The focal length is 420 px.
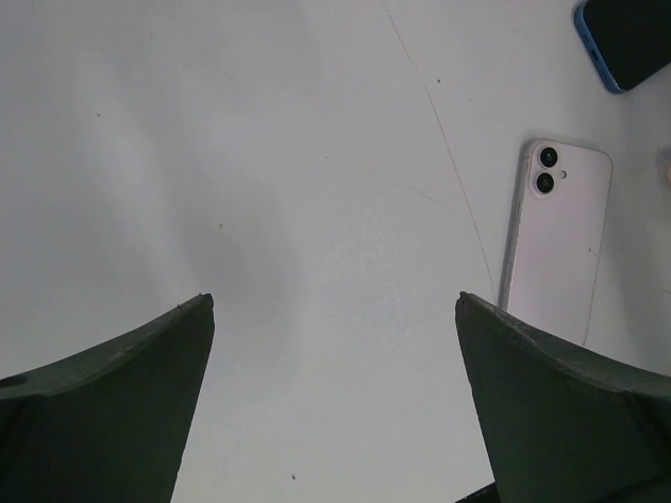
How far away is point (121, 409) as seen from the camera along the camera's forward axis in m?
0.086

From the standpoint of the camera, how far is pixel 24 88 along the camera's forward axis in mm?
218

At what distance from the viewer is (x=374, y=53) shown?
0.257m

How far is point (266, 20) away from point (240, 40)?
0.020 m

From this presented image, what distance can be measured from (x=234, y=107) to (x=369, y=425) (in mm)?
217

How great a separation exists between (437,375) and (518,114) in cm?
18.8

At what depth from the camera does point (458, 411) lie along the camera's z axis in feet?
0.933

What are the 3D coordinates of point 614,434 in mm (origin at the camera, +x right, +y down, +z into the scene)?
(44, 29, 64)

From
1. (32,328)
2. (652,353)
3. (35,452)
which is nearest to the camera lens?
(35,452)

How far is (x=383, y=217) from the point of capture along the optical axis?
26.5 cm

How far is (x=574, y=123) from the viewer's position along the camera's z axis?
29.1 cm

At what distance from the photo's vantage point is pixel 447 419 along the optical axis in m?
0.283

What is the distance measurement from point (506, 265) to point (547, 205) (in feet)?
0.163

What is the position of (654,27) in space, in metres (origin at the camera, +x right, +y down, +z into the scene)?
(0.230, -0.162, 0.293)

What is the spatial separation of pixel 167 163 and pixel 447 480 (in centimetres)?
27.8

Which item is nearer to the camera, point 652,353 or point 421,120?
point 421,120

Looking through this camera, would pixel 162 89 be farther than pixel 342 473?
No

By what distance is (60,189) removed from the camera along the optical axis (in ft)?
0.734

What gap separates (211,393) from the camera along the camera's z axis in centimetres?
24.8

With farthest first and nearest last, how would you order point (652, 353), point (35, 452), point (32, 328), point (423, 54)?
point (652, 353) → point (423, 54) → point (32, 328) → point (35, 452)

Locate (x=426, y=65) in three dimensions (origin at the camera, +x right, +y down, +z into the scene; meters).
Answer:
(0.059, -0.121, 0.265)

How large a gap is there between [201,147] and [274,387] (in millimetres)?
151
